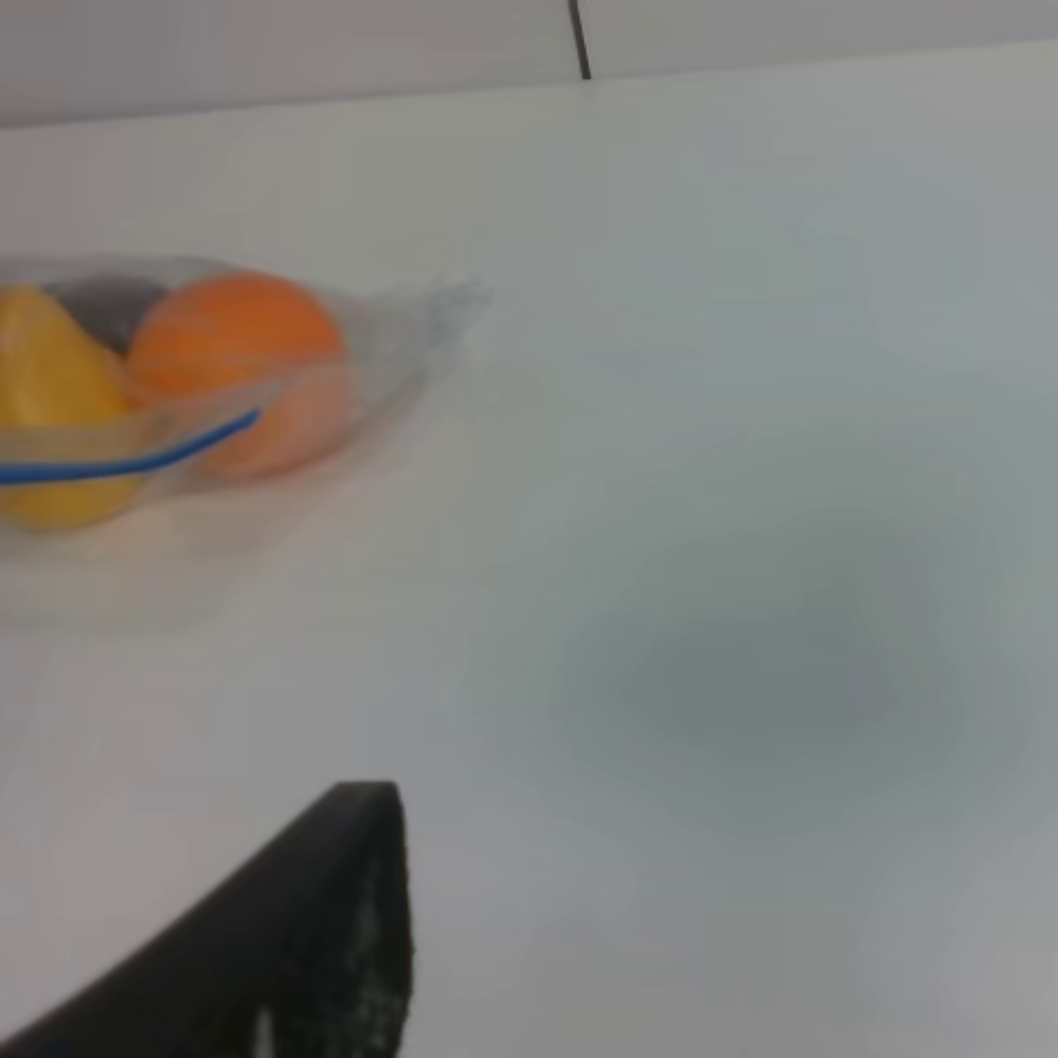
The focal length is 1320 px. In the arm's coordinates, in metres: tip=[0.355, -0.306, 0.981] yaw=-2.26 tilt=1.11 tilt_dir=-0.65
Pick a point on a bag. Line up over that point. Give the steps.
Bag: pixel (188, 386)
Where the gripper would land: below the picture
Offset right in the picture ≈ -0.206 m
Offset up in the picture ≈ 0.305 m
Picture right, in the arm's axes = (cos(yaw), sin(yaw)) = (cos(-2.26), sin(-2.26)) = (-0.636, -0.772)
Picture up, in the arm's axes = (-sin(yaw), cos(yaw)) = (0.772, -0.636)
Move = offset right · picture right + offset up · picture up = -0.206 · (-0.636, -0.772) + 0.305 · (0.772, -0.636) = (0.366, -0.035) m
New position = tip + move = (0.355, -0.306) + (0.366, -0.035) = (0.721, -0.341) m
Length of the move = √(0.366² + (-0.035)²) = 0.368 m
Lined up before the move (within 0.02 m)? 0.368 ≥ 0.02, so no
